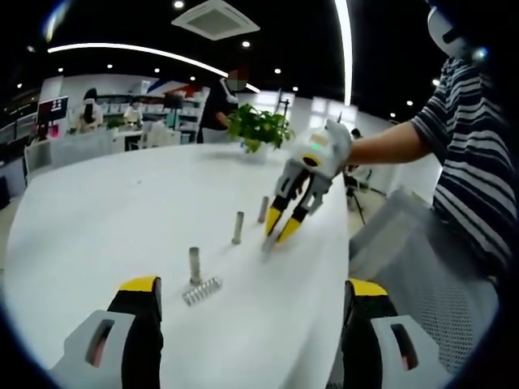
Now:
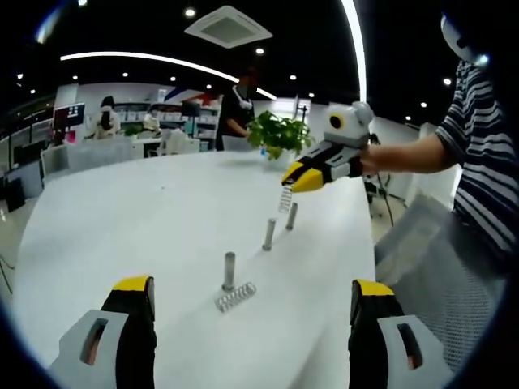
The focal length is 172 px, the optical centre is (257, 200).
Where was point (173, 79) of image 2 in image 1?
[157, 70]
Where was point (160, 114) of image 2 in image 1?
[142, 106]
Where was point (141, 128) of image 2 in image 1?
[123, 120]
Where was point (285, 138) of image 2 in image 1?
[264, 132]
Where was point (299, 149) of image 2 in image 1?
[278, 142]
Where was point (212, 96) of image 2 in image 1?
[196, 88]
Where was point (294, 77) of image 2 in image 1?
[279, 71]
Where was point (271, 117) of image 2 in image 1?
[250, 109]
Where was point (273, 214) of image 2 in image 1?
[245, 207]
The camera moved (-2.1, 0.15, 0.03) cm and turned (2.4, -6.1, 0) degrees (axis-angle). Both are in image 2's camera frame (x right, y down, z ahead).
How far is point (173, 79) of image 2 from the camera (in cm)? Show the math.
Match in image 1: (157, 70)
Lens distortion: too large to triangulate
Depth ≈ 357.2 cm
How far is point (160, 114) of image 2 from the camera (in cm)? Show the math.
Match in image 1: (142, 106)
Lens distortion: too large to triangulate
Depth ≈ 368.1 cm
